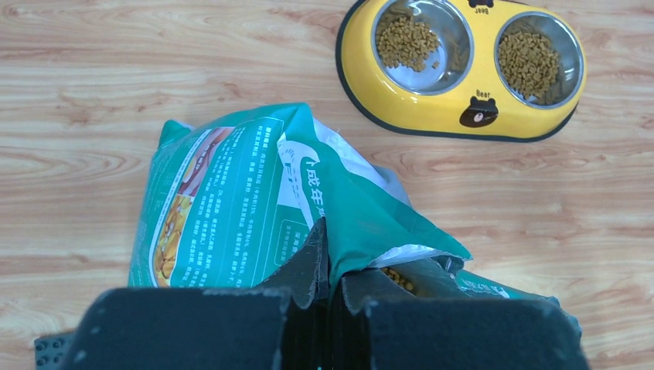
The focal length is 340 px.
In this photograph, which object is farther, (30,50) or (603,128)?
(603,128)

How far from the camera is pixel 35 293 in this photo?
38.1cm

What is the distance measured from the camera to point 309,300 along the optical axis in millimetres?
68

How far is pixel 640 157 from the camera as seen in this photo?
0.52 metres

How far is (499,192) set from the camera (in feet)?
1.56

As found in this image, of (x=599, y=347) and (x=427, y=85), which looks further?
(x=599, y=347)

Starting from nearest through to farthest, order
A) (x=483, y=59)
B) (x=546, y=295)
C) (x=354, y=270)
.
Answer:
(x=354, y=270), (x=483, y=59), (x=546, y=295)

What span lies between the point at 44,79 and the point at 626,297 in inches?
33.43

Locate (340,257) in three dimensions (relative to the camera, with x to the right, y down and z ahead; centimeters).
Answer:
(0.4, 2.1, 9.7)

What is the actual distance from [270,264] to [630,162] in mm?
618

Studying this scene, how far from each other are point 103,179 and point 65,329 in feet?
0.58

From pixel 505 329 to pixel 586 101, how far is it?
63.3 cm

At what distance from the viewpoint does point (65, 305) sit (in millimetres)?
384

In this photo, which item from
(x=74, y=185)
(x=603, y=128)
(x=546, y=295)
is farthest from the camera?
(x=603, y=128)

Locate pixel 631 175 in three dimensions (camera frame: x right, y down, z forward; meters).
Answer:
(0.478, -0.015, 0.510)

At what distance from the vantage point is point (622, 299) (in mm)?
489

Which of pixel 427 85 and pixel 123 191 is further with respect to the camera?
pixel 427 85

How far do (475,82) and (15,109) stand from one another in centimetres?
56.2

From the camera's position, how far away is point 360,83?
1.436ft

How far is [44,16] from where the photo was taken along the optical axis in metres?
0.41

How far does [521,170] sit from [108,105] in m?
0.56

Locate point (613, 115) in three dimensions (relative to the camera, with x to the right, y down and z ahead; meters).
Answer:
(0.453, -0.110, 0.515)

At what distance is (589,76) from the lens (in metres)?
0.52
